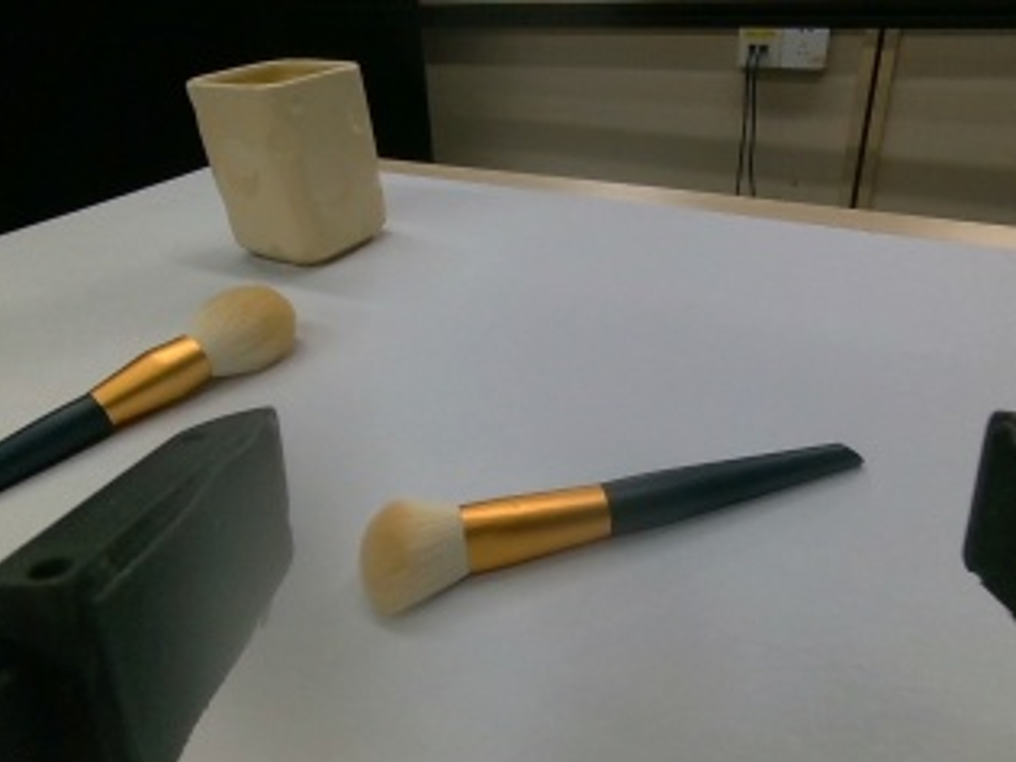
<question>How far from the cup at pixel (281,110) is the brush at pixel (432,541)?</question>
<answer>about 294 mm</answer>
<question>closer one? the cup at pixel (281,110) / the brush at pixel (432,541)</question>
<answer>the brush</answer>
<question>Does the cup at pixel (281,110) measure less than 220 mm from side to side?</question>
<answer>yes</answer>
